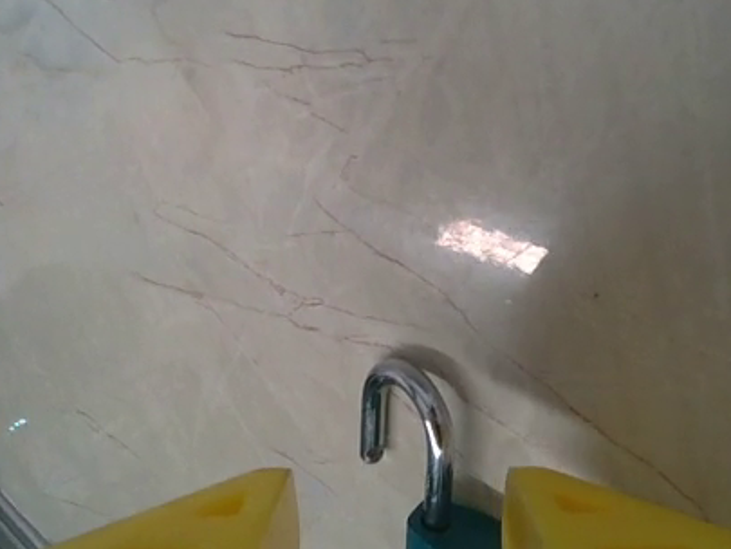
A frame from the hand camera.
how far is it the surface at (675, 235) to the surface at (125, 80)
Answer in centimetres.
11.0 cm
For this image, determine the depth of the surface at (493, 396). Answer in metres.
0.106 m
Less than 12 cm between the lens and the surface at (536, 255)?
Yes
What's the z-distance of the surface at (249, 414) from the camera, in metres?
0.154 m
